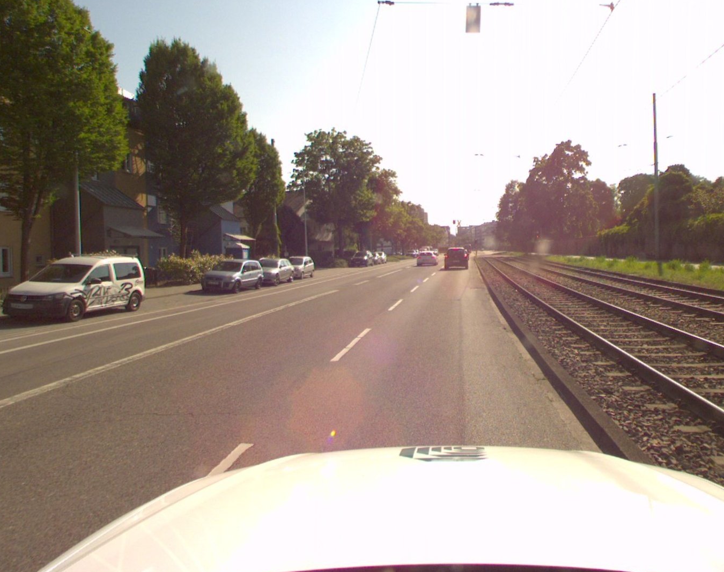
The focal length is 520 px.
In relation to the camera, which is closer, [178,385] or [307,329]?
[178,385]

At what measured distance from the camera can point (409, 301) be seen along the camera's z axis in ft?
51.8

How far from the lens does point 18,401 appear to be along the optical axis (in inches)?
242

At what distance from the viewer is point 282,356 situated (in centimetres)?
806

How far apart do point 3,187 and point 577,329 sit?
24238 mm

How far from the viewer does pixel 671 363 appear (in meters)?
6.43

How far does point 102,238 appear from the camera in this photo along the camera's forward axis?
25.6 m

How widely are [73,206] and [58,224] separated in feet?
3.71

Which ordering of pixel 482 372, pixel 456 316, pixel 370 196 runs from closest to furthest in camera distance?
1. pixel 482 372
2. pixel 456 316
3. pixel 370 196

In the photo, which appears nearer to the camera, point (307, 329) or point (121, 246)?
point (307, 329)

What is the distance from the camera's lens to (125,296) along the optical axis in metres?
18.1

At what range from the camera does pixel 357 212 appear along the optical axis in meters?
58.8

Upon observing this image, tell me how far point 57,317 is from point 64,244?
472 inches

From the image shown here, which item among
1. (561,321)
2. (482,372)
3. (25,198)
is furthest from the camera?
(25,198)

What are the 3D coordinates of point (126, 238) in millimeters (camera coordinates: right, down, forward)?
(-11158, -2334, 27033)

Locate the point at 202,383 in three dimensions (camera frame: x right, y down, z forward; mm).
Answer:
(-1817, 1113, 6563)

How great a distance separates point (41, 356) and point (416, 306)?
8296mm

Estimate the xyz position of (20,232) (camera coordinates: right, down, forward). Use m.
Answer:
(-12.47, -2.04, 21.33)

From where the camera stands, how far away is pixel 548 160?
72226mm

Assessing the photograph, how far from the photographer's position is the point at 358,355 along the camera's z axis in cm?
790

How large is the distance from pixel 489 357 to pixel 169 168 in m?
25.5

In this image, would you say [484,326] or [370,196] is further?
[370,196]

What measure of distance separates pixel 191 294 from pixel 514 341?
765 inches
